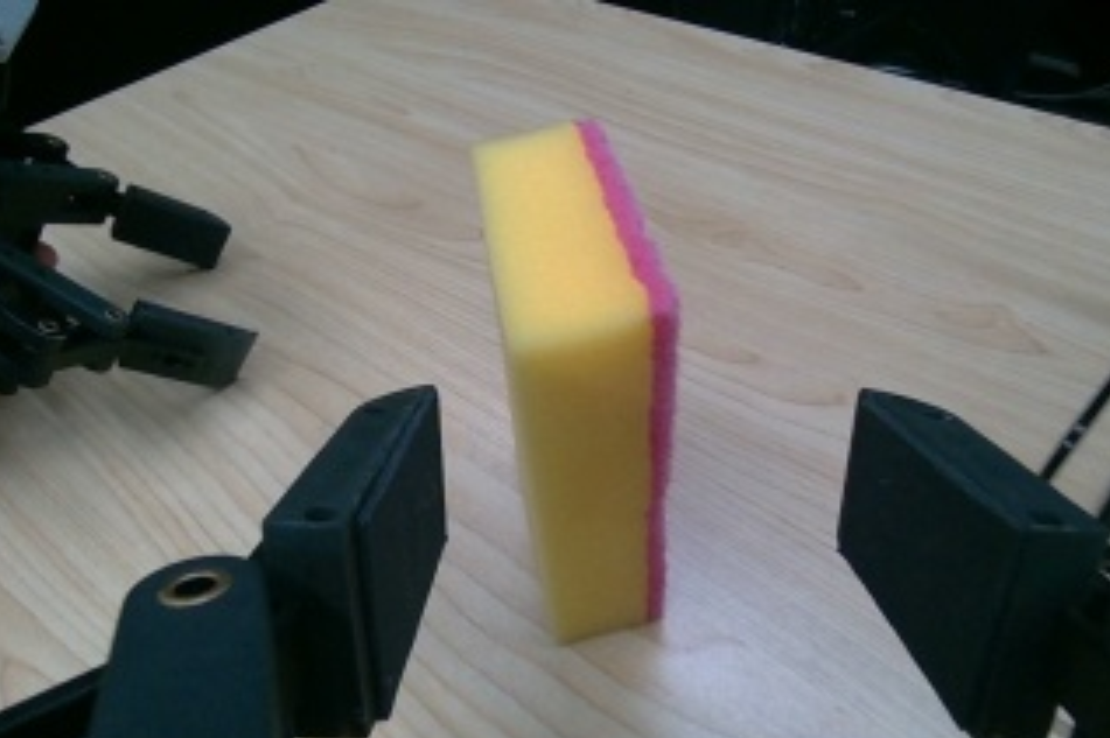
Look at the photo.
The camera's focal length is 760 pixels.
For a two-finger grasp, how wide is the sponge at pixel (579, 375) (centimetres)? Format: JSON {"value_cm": 2.9}
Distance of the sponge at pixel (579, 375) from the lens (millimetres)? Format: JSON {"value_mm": 130}
